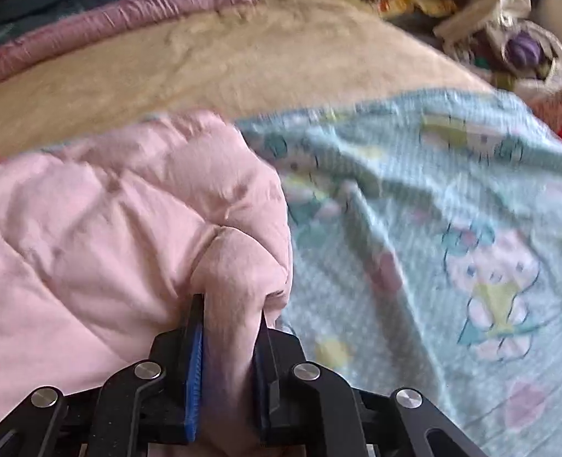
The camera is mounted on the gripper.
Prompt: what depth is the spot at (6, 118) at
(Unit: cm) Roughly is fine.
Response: about 45 centimetres

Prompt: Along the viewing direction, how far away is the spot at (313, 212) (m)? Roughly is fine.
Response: about 0.24 metres

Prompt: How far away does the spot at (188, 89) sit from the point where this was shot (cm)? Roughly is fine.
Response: about 42 centimetres

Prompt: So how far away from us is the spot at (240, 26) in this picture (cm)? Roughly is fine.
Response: about 63 centimetres

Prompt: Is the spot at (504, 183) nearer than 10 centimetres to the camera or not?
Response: no

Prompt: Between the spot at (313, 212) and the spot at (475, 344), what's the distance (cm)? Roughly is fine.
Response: about 14 centimetres

